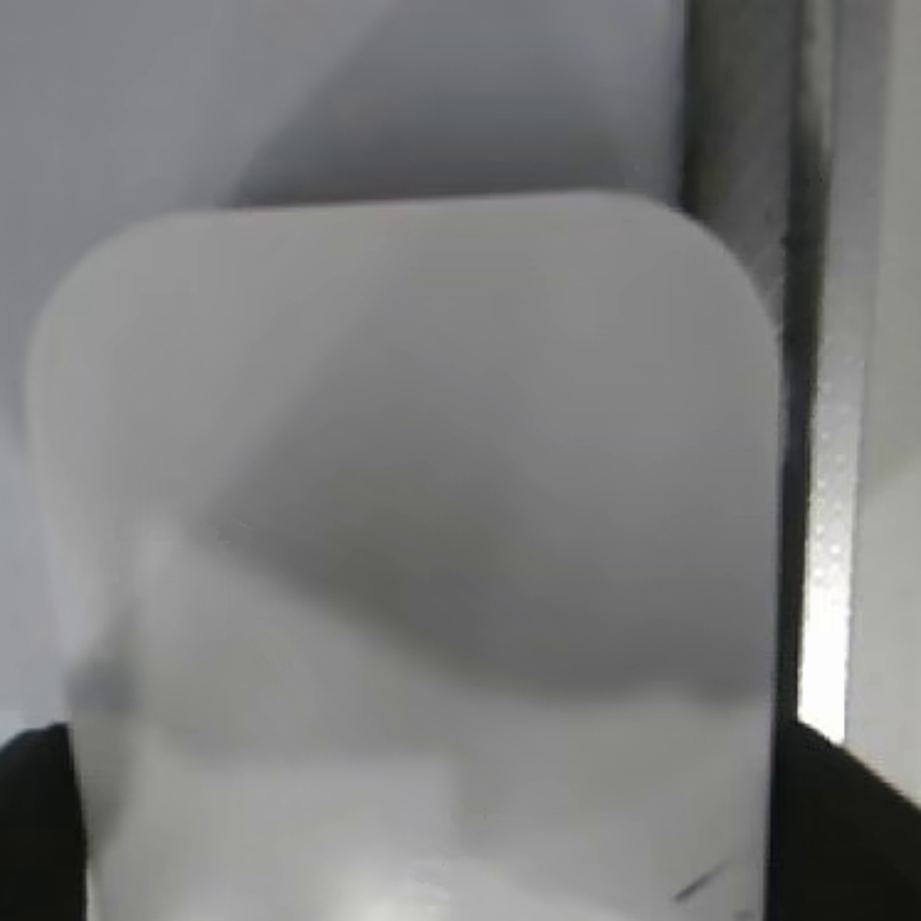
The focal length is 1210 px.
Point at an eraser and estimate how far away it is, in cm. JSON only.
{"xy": [411, 670], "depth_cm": 10.7}
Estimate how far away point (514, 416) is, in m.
0.10
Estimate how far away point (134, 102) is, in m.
0.12
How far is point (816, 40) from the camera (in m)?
0.12
